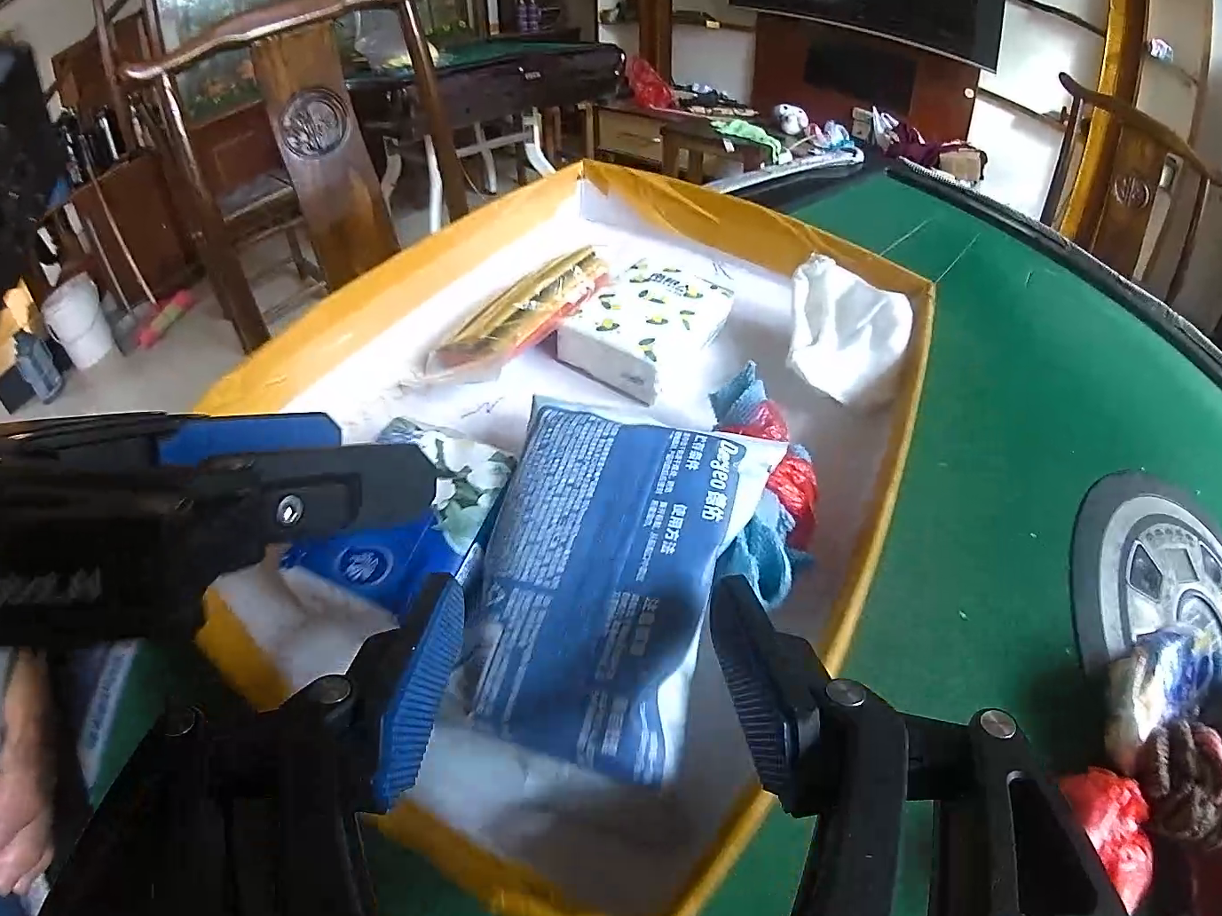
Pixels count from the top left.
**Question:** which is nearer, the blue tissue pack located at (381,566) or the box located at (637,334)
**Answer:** The blue tissue pack.

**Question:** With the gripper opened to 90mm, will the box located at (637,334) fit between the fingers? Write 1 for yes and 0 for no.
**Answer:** 1

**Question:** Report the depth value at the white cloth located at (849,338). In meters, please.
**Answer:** The camera is 0.212m from the white cloth located at (849,338).

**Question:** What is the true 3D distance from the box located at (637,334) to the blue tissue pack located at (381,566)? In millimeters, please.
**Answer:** Around 137mm.

